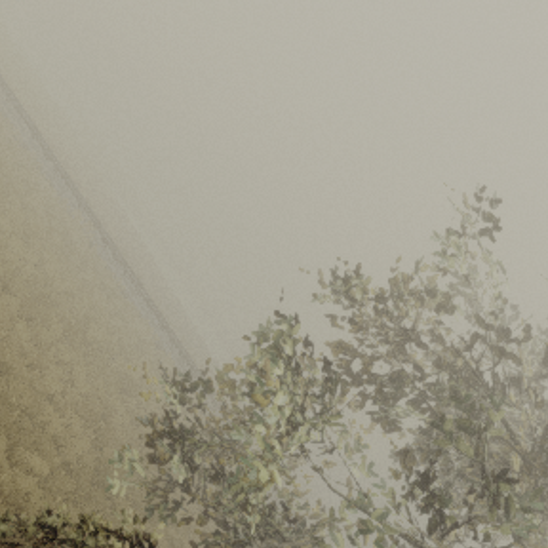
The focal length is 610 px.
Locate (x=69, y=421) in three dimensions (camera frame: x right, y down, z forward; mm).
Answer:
(-4604, 3223, 13256)

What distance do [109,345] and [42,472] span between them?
9.97 meters

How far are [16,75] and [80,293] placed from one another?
24970 millimetres

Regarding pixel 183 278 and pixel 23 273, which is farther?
pixel 183 278

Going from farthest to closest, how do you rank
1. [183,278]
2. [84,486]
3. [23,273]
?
1. [183,278]
2. [23,273]
3. [84,486]

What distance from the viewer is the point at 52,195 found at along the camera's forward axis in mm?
26596

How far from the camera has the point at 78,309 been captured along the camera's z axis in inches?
795

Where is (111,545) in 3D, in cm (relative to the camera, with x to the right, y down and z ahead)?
(-200, 319, 738)

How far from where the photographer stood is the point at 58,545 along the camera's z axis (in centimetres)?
701

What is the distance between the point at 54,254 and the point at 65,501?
436 inches

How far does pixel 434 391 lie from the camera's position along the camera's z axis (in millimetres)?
11016

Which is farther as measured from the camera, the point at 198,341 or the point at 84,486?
the point at 198,341

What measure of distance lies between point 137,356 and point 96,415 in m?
8.56

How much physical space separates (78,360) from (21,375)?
15.9ft

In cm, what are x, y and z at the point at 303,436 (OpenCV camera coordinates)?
(28, 205, 833)

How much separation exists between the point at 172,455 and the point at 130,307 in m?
18.2

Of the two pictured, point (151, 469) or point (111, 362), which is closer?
point (151, 469)

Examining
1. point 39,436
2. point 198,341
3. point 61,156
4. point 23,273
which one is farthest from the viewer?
point 198,341

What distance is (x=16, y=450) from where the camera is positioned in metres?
10.6

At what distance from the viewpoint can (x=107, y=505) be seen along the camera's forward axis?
13.2 meters
